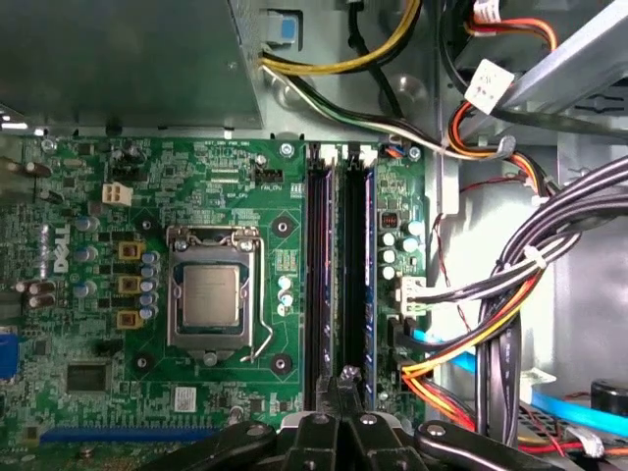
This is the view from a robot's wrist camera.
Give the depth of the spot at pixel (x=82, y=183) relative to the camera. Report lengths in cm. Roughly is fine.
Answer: Approximately 21 centimetres.
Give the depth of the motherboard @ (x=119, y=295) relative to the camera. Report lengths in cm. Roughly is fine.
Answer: Approximately 21 centimetres.
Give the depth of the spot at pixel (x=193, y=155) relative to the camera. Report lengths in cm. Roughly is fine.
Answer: Approximately 22 centimetres.
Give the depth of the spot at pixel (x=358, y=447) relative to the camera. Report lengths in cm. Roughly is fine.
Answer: Approximately 9 centimetres.
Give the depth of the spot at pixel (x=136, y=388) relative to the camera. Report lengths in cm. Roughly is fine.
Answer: Approximately 21 centimetres.
